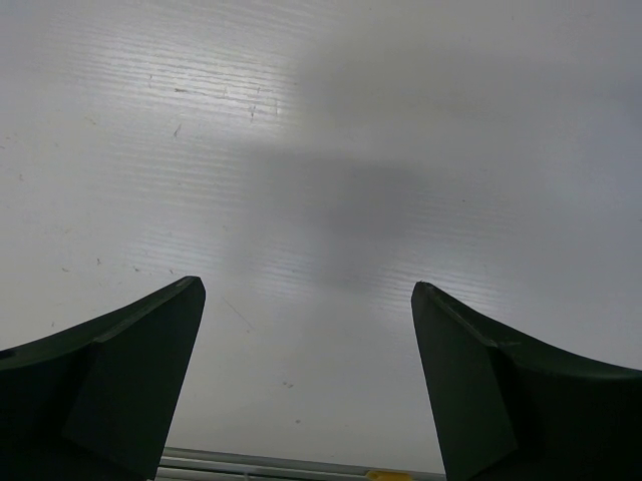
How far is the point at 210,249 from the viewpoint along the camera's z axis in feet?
0.92

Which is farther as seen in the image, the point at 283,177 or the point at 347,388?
the point at 347,388

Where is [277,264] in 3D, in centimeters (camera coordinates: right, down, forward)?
(-3.2, 1.4, 28.6)

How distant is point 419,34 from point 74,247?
270 mm

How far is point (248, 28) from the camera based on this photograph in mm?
233

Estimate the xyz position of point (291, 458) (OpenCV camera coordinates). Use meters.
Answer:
(-0.027, 0.194, 0.354)

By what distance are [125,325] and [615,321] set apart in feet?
1.18

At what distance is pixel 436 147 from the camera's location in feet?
0.85

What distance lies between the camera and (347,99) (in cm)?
24.8

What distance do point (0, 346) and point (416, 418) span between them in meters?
0.34

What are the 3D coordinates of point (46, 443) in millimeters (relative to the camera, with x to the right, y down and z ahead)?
(-45, 33, 65)

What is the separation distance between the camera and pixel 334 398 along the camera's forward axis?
1.083 ft

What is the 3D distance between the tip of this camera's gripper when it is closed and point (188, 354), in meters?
0.05

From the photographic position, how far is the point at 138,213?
0.27m

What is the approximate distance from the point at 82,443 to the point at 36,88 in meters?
0.25

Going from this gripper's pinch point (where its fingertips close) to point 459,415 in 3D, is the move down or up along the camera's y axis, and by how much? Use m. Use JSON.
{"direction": "down", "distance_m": 0.029}

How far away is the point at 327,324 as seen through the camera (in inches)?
12.00

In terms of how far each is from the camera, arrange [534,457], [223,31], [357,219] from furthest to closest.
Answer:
[357,219]
[223,31]
[534,457]

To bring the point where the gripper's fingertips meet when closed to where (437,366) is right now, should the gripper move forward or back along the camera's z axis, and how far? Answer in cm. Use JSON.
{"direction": "back", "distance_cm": 2.8}

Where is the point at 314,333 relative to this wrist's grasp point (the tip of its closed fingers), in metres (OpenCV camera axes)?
(0.001, 0.053, 0.158)

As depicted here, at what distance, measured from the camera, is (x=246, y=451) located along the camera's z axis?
34.9 cm

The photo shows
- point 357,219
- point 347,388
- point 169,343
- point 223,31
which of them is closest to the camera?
point 169,343

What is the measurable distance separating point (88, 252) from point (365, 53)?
23.1cm

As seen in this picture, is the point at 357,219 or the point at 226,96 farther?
the point at 357,219

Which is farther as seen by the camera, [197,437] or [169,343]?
[197,437]

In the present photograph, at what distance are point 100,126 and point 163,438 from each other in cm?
21.1

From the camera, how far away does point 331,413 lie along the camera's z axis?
1.102ft
